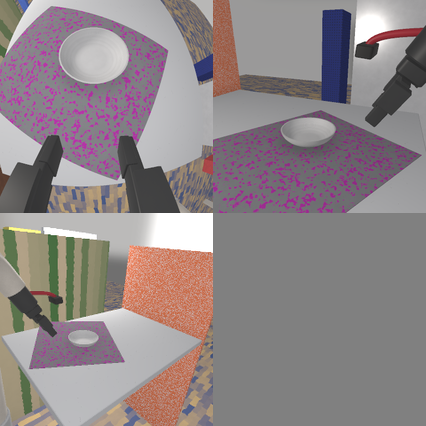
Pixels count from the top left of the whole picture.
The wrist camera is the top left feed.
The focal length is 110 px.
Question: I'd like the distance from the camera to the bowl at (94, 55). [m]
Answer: Somewhere near 0.231 meters.

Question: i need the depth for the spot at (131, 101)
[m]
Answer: Somewhere near 0.233 meters.

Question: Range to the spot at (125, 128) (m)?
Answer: The camera is 0.224 meters from the spot at (125, 128).

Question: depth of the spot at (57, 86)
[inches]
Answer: The camera is 8.5 inches from the spot at (57, 86).

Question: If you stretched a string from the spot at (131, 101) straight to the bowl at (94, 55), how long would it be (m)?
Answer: It's about 0.133 meters.

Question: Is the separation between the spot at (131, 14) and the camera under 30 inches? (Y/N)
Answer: Y.

